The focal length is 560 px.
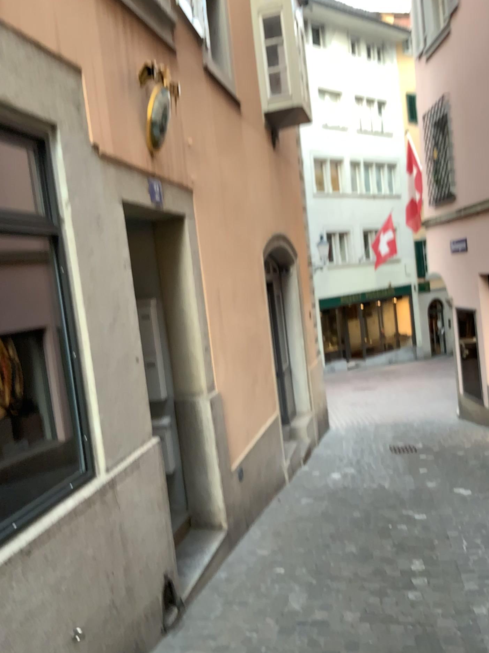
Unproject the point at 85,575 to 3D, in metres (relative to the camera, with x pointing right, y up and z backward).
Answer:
(-0.69, -1.08, -2.46)

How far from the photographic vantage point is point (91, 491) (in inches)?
102

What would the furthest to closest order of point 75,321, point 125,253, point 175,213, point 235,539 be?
point 235,539, point 175,213, point 125,253, point 75,321

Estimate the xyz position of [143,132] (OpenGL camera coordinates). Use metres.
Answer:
(-0.64, 1.23, -3.57)

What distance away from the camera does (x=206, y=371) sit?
4357 millimetres

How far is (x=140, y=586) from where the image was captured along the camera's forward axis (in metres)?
2.95

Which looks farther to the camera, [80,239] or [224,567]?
[224,567]

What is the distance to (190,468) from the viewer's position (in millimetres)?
4424

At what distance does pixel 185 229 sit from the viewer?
166 inches

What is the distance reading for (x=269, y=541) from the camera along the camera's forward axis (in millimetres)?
4439

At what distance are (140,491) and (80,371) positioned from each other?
0.81 meters

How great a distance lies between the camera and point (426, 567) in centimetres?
376

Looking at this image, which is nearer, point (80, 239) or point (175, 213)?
point (80, 239)

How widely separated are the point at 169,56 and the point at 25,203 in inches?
76.8

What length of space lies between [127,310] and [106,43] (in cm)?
149

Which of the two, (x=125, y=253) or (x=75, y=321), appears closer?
(x=75, y=321)

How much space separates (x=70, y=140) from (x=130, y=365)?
1.22m

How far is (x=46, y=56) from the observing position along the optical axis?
2573mm

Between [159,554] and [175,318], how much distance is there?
1778 millimetres

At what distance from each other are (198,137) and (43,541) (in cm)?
335

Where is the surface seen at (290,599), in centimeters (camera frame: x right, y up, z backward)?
(28, -167, -347)

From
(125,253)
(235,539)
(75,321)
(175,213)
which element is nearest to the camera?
(75,321)

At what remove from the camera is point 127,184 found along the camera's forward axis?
3326mm
